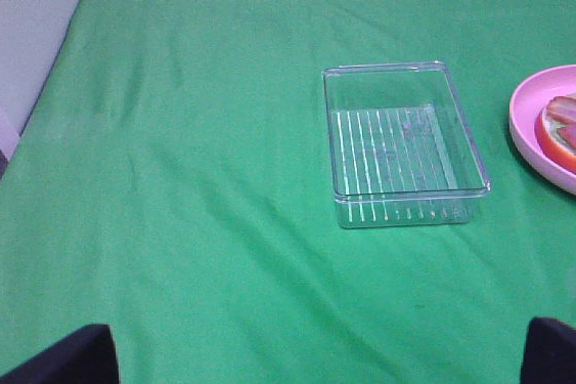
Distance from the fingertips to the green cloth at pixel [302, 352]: 11 inches.
